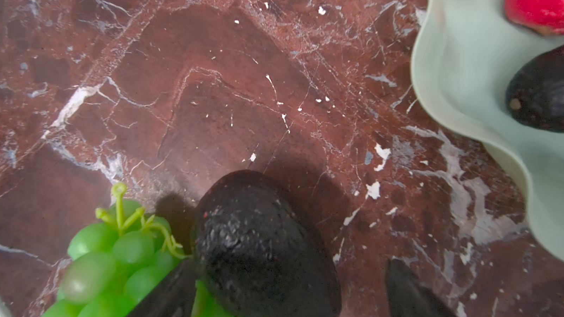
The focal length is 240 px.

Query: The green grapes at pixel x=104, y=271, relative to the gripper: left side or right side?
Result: For the green grapes at pixel x=104, y=271, it's left.
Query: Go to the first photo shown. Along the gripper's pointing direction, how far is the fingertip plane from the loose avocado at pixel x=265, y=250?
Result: It's 0.4in.
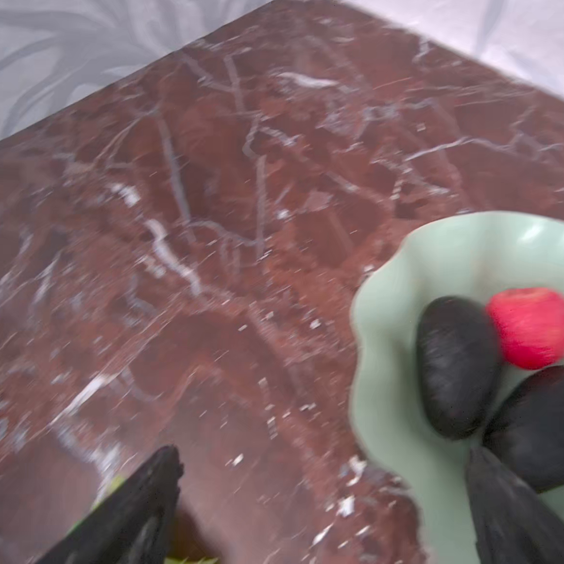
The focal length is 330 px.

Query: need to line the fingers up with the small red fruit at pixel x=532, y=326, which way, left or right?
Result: Right, judging by the image.
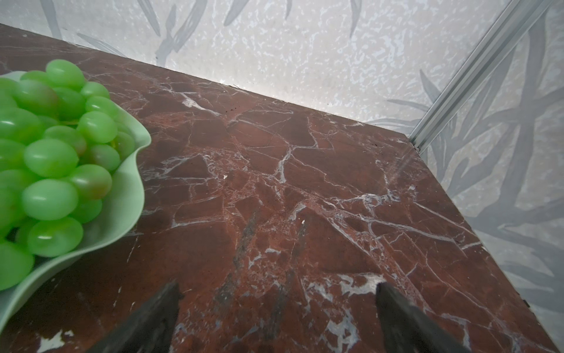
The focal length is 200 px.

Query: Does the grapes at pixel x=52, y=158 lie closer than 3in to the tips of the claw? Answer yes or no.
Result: no
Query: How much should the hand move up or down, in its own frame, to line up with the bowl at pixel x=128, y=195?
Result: Move 0.9in up.
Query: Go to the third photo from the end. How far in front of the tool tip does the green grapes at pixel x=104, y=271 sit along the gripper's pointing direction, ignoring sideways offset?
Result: Looks like 0.2in.
